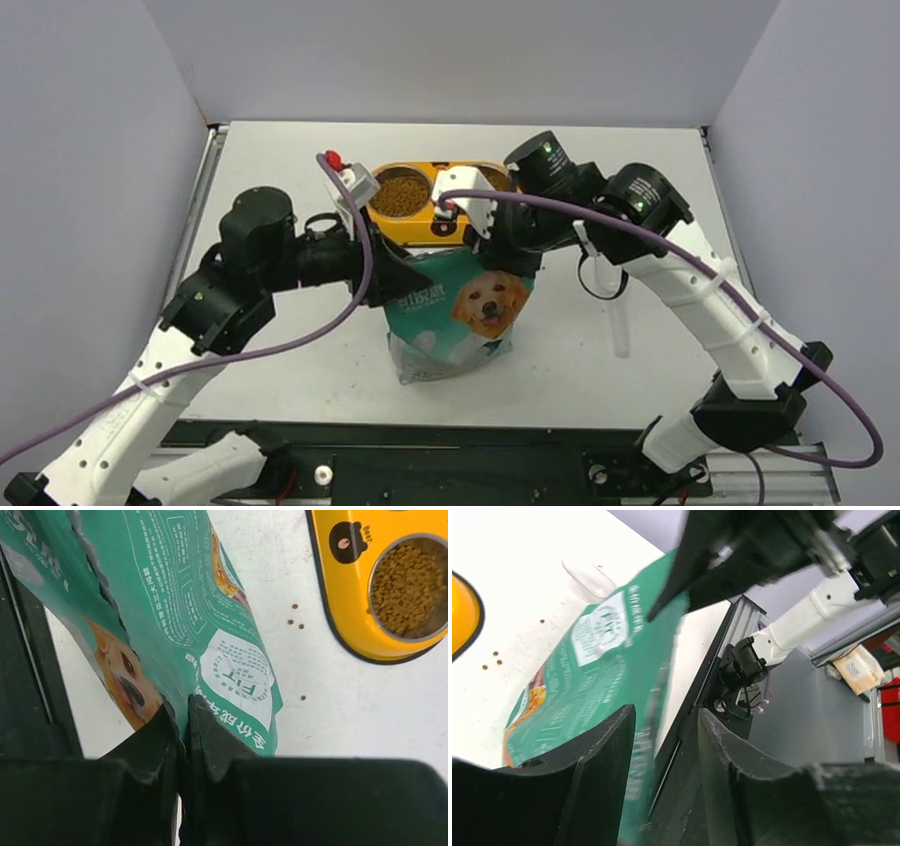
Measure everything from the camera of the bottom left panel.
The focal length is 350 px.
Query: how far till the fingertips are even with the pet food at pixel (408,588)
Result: 10.8in
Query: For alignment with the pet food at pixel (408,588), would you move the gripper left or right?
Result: right
